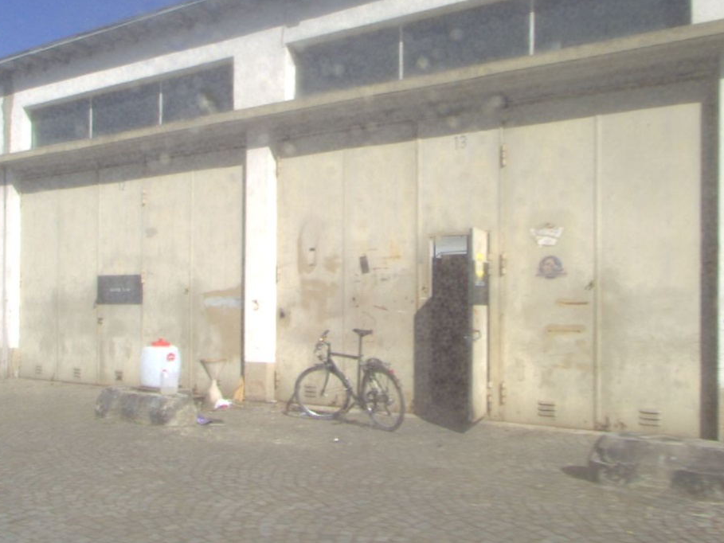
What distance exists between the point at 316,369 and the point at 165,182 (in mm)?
4440

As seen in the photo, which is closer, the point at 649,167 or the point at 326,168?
the point at 649,167

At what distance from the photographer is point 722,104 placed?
812 cm

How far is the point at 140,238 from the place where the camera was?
1241cm

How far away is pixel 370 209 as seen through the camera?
1016 cm

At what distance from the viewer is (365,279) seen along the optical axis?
1013 cm

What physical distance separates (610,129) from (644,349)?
89.9 inches

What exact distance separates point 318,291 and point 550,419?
11.3 ft

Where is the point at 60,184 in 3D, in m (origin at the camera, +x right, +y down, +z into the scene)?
(-5.35, -1.49, 13.50)

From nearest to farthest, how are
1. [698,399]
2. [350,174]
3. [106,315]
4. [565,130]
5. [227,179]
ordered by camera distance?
[698,399]
[565,130]
[350,174]
[227,179]
[106,315]

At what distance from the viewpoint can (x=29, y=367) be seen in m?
13.8

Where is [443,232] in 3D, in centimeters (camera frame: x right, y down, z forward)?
(97, -45, 963)

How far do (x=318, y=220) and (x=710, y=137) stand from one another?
4.76 metres

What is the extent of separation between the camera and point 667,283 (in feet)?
27.3

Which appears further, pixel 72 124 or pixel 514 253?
pixel 72 124

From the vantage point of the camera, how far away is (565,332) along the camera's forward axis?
8.84 m

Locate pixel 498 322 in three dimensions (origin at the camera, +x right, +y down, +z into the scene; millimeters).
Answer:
(1569, 566, 9241)

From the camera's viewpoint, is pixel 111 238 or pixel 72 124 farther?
pixel 72 124

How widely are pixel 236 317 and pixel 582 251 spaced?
497 centimetres

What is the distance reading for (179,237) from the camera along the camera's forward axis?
11.9 metres

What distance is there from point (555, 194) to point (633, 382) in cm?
212

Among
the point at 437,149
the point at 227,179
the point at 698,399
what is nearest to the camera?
the point at 698,399

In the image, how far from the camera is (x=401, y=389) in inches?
332
